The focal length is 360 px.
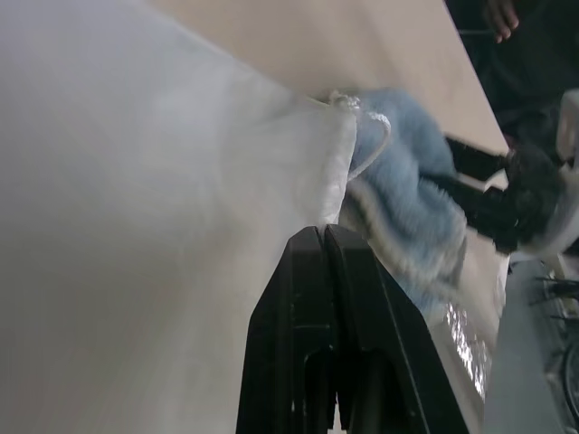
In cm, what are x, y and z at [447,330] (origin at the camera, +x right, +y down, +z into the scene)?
(11.2, 8.0, 25.2)

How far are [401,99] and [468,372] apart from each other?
0.199 meters

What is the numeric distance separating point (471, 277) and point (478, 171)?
115mm

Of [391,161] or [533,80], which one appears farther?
[533,80]

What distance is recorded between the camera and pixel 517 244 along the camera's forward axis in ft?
0.710

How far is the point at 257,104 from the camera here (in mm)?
167

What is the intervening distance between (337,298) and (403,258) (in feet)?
0.444

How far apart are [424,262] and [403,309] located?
0.143 metres

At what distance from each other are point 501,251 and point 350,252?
0.637 feet

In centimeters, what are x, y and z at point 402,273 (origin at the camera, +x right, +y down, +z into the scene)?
(6.0, 3.0, 19.2)

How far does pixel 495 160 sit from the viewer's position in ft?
0.808

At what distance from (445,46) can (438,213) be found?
356 mm

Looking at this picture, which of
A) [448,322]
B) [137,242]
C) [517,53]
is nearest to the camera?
[137,242]

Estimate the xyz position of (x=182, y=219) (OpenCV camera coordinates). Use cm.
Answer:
(-3.8, 0.0, 12.7)

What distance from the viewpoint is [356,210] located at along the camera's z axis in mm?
193

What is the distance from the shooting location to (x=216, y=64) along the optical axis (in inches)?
6.41

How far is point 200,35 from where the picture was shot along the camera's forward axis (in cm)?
16.0

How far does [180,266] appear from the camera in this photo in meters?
0.120

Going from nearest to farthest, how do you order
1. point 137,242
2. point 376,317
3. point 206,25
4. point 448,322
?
point 376,317
point 137,242
point 206,25
point 448,322

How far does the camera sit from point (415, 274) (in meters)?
0.194

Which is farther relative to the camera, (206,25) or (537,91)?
(537,91)

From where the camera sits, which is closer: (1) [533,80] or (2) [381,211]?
(2) [381,211]

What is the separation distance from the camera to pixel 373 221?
0.191 m
